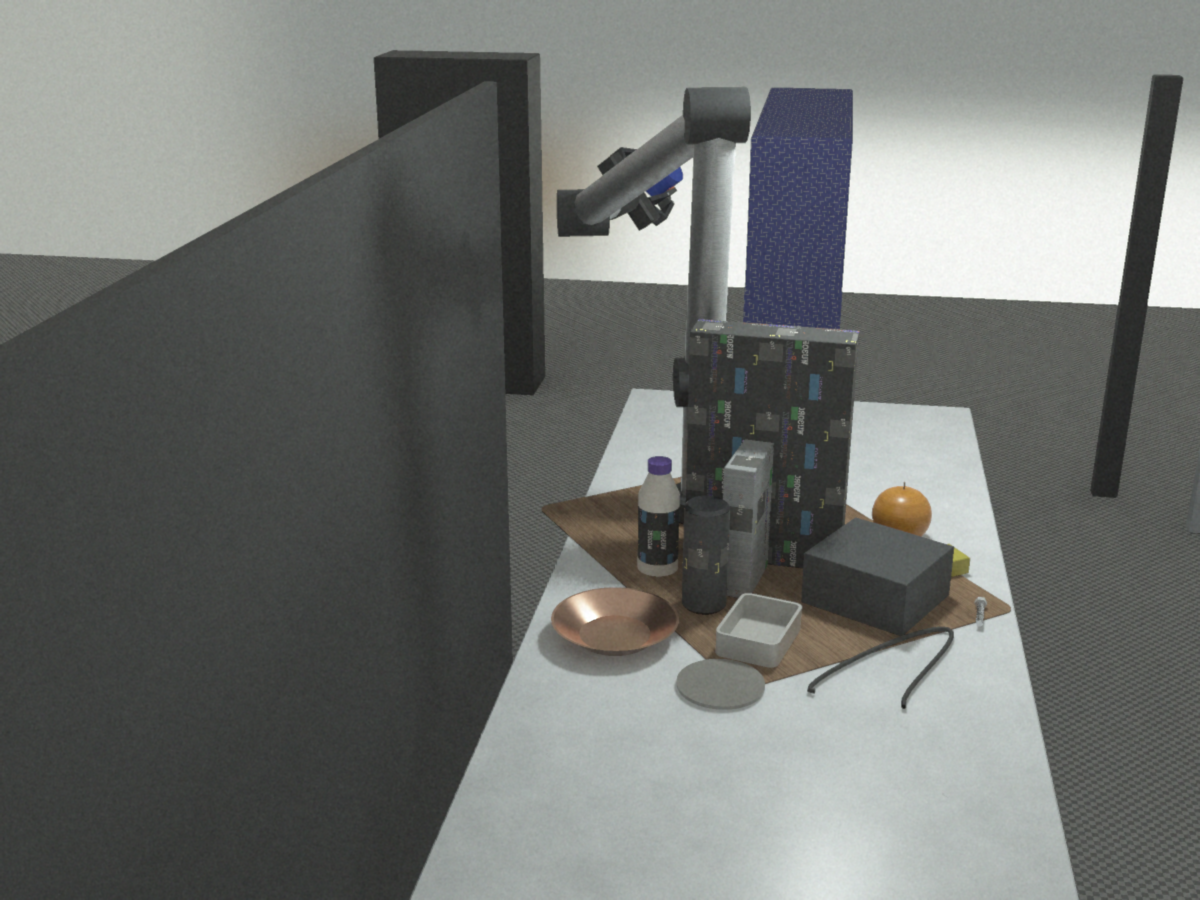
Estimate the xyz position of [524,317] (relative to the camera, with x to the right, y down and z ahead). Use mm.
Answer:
(-261, -459, 4758)

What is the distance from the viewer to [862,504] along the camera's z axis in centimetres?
191.0

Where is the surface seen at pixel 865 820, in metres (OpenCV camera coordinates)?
(0.245, 0.342, 1.268)

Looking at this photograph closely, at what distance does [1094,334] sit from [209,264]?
490.0 centimetres

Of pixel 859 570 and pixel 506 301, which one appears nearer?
pixel 859 570

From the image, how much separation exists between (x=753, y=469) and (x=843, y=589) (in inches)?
6.91

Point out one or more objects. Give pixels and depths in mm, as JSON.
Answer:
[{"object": "plate", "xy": [615, 620], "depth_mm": 1603}, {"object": "bottle", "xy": [658, 519], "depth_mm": 1679}]

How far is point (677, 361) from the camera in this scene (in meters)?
1.779

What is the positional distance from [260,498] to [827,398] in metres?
0.674

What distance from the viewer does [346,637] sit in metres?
1.652

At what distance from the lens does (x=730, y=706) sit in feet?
4.700

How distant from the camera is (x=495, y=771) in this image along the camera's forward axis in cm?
133.8

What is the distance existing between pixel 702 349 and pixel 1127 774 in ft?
5.531

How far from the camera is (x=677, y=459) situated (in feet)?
6.755

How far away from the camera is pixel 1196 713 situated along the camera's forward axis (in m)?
3.008

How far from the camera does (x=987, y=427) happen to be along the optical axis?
15.032 feet

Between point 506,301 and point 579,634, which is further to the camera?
point 506,301
